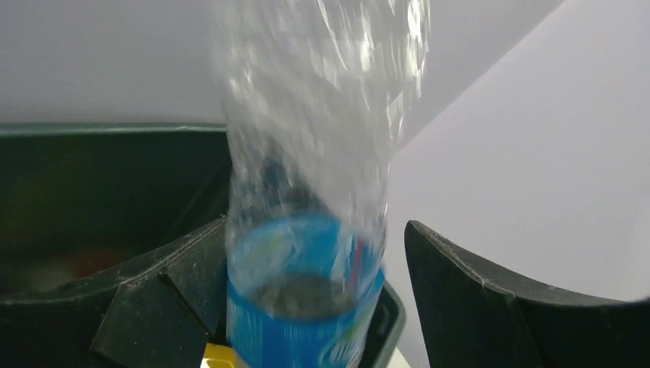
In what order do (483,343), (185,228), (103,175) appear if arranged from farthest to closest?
(185,228) > (103,175) > (483,343)

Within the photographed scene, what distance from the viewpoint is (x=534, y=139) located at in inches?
27.63

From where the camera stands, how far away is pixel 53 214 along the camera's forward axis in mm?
266

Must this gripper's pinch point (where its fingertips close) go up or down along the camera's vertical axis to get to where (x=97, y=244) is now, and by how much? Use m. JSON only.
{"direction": "down", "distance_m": 0.043}

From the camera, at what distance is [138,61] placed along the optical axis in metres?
0.237

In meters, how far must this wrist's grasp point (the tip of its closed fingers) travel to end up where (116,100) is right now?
0.205

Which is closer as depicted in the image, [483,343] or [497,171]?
[483,343]

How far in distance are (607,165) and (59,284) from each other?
2.926ft

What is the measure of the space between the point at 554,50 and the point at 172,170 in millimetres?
754

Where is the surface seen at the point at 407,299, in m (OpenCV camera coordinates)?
(0.203, 0.290, 0.864)

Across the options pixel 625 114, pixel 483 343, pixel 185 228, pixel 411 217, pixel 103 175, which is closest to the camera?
pixel 483 343

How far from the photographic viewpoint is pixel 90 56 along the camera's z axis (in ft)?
0.706

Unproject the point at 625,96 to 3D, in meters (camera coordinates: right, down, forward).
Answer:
(0.560, -0.174, 0.624)

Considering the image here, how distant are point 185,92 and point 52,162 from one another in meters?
0.111

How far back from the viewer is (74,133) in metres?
0.226

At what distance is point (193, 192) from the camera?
0.396m

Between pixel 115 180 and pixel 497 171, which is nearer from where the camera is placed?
pixel 115 180

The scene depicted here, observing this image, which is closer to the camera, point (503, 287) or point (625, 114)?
point (503, 287)

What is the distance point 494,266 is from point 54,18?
254mm

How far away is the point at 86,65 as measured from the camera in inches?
8.60

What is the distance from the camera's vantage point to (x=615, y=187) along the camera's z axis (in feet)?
2.105

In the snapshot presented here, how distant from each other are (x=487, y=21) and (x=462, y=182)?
35.7 cm

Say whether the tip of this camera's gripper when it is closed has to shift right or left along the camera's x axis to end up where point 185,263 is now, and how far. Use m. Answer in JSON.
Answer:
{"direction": "left", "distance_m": 0.039}

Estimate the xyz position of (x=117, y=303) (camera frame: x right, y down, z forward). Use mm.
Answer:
(-44, 24, 69)

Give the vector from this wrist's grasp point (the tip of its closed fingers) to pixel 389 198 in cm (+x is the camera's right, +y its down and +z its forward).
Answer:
(16.2, 1.2, 72.3)

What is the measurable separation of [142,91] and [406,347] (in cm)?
84.8

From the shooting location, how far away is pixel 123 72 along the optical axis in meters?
0.237
